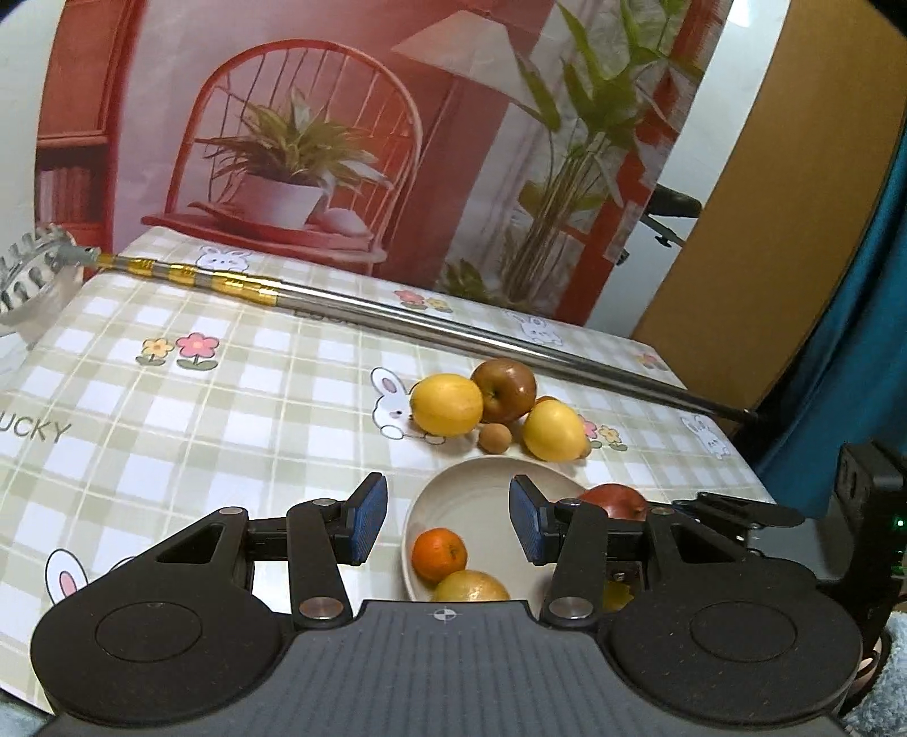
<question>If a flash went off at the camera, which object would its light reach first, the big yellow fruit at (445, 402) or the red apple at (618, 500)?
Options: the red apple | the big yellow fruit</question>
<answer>the red apple</answer>
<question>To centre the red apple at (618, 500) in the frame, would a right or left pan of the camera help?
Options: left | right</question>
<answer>right</answer>
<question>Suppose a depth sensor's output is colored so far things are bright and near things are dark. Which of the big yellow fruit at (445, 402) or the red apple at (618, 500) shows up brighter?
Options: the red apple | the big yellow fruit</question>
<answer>the big yellow fruit</answer>
